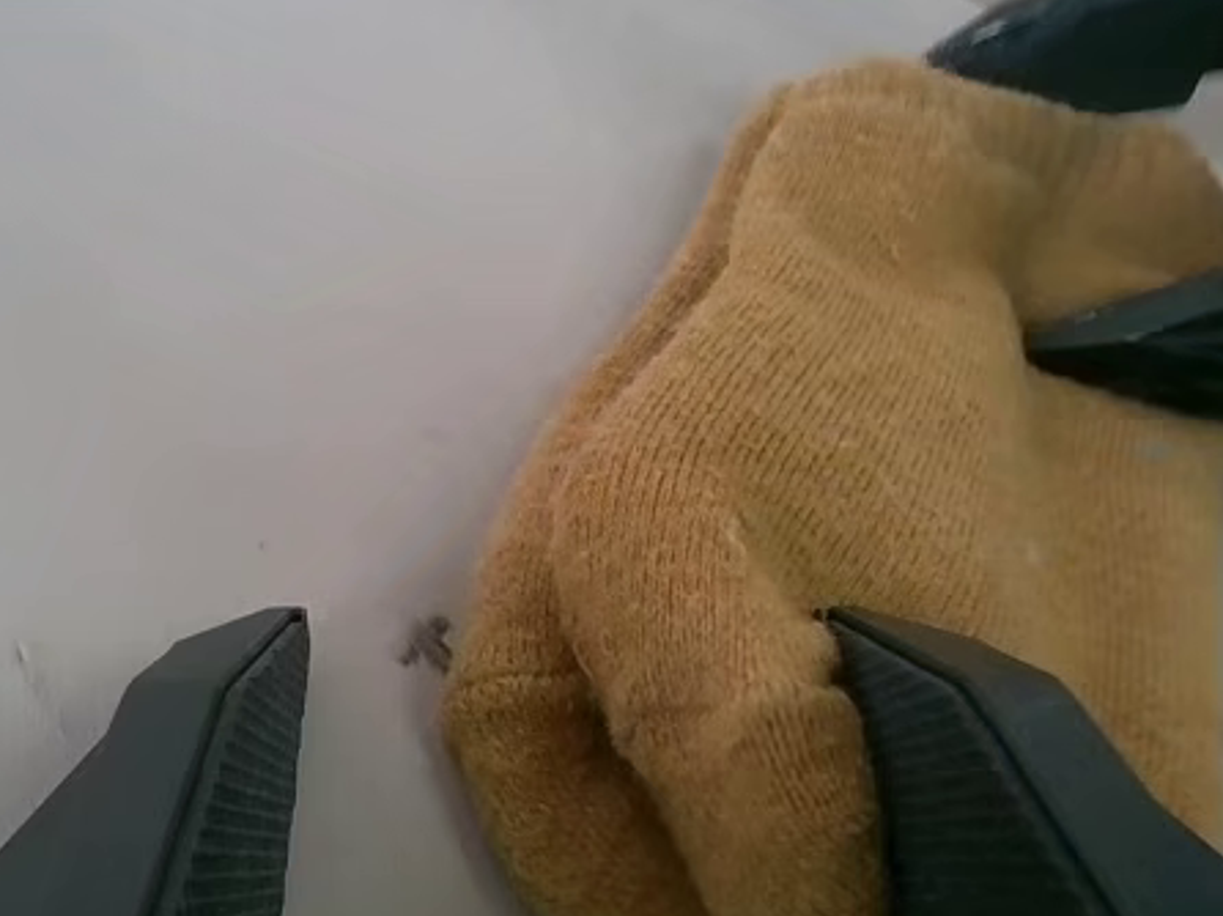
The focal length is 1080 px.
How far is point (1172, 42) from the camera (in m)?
0.187
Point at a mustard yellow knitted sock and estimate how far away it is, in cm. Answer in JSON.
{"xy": [824, 426], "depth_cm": 11.6}
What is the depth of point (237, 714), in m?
0.081
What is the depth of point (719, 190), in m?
0.156
